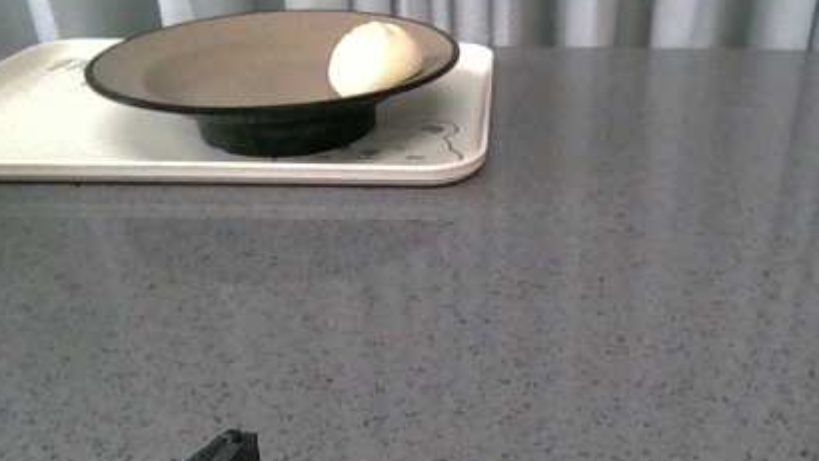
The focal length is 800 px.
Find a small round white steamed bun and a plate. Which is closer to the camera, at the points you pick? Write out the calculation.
Small round white steamed bun: pixel (374, 56), depth ~ 46.6 cm
Plate: pixel (246, 76), depth ~ 55.2 cm
Comparison: 46.6 < 55.2
Closer: small round white steamed bun
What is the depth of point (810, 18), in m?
0.721
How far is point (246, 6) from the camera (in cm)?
72.7
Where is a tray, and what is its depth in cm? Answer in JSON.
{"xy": [24, 118], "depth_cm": 53.2}
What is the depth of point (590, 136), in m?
0.520
